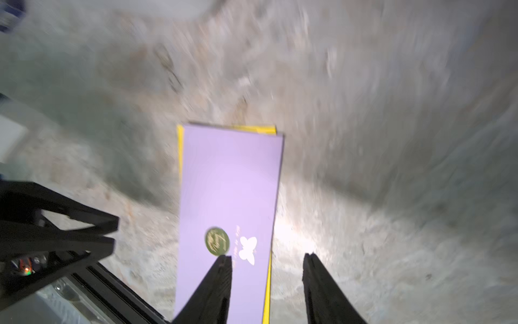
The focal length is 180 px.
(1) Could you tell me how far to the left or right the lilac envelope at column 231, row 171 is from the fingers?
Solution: left 0.037 meters
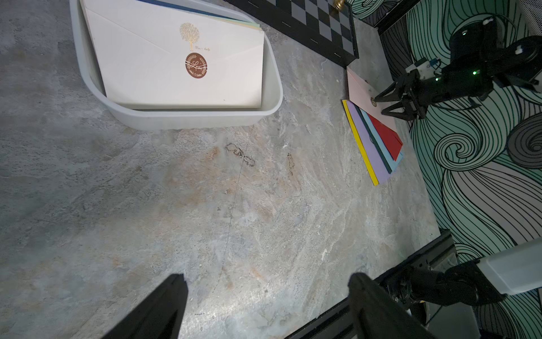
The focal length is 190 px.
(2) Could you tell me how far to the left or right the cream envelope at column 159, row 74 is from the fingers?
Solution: left 0.139 meters
